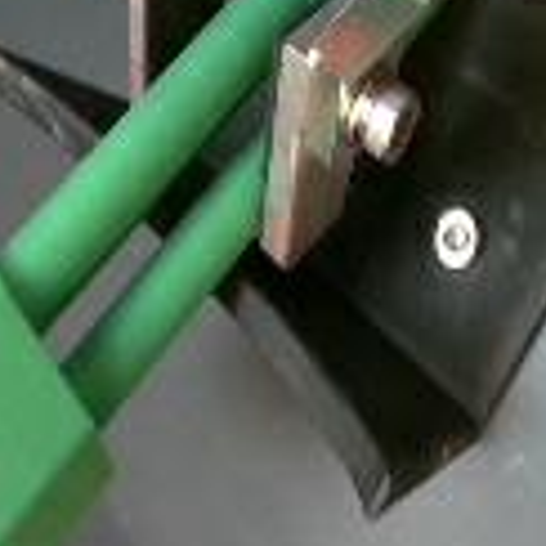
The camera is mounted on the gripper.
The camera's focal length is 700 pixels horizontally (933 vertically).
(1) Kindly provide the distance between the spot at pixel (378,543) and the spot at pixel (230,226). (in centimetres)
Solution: about 8.2cm
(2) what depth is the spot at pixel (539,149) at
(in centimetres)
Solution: about 16.8cm
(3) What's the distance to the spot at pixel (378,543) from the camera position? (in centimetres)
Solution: about 18.9cm
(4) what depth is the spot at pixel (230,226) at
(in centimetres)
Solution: about 14.9cm
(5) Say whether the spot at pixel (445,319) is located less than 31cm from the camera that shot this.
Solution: yes
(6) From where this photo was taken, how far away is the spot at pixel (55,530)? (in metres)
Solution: about 0.118m
